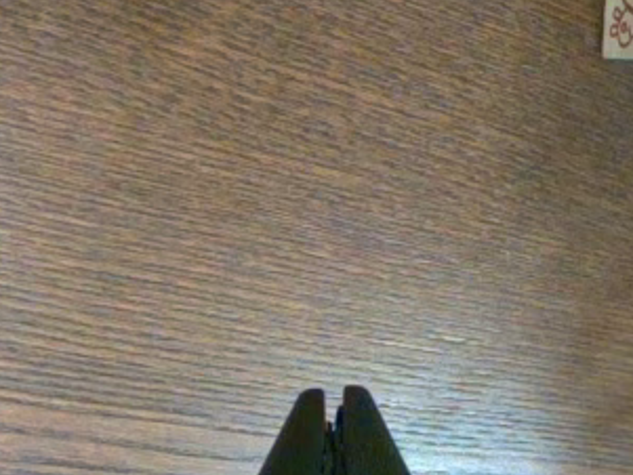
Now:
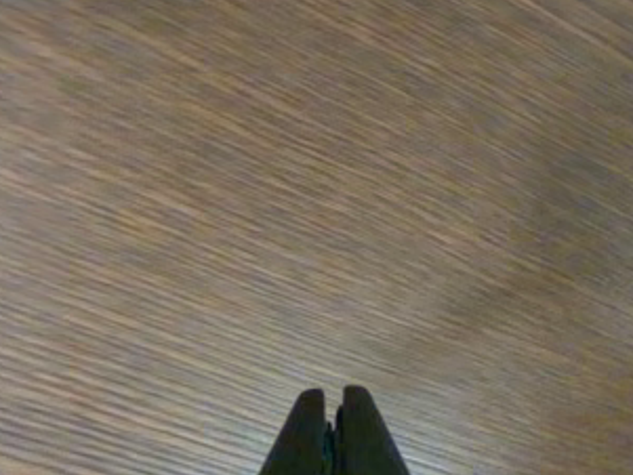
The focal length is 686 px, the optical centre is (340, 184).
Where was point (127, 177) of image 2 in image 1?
out of view
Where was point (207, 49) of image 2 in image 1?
out of view
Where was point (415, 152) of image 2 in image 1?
out of view
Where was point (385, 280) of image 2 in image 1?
[122, 107]
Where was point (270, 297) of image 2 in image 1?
out of view
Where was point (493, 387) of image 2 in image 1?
[276, 218]
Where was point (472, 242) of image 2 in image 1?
[218, 52]
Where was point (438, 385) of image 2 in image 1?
[210, 222]
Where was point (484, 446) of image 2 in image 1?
[280, 285]
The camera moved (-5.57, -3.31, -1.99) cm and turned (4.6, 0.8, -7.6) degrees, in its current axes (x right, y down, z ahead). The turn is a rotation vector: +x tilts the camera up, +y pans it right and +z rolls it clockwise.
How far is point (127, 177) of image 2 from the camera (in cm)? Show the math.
Same point in image 1: out of view, so can't triangulate
Depth by eye: about 14.7 cm
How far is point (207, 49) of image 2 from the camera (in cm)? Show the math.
Same point in image 1: out of view, so can't triangulate
Depth by eye: about 14.6 cm
